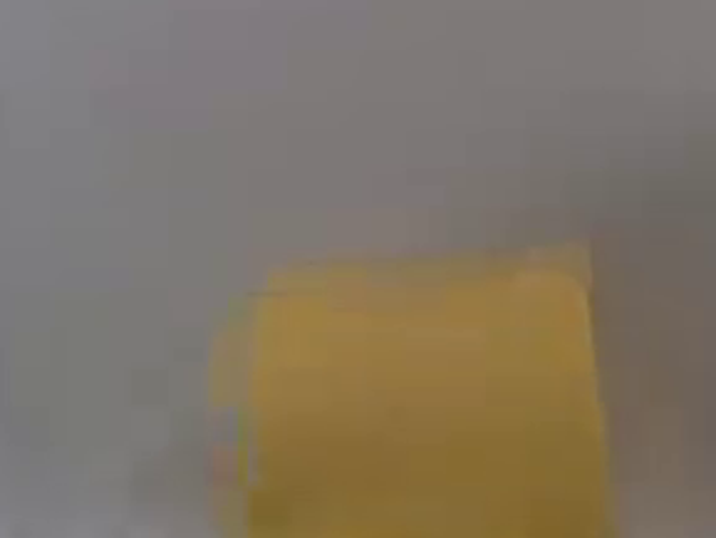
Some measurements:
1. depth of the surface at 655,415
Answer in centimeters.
10.2
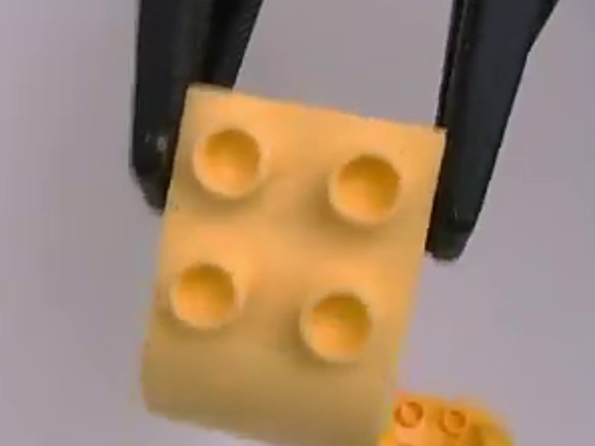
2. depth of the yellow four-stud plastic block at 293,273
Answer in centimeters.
9.4
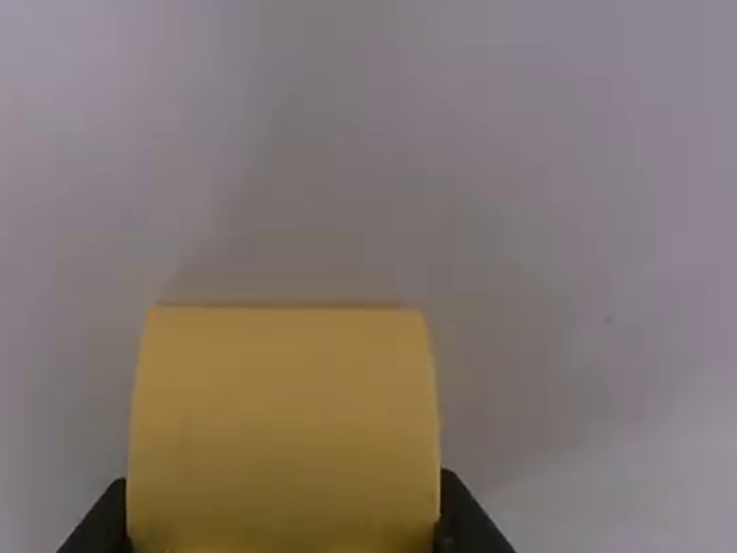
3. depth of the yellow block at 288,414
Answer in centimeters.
7.7
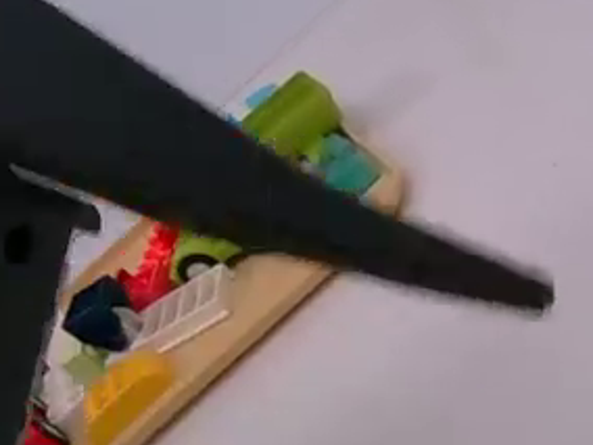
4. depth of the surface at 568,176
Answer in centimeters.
41.0
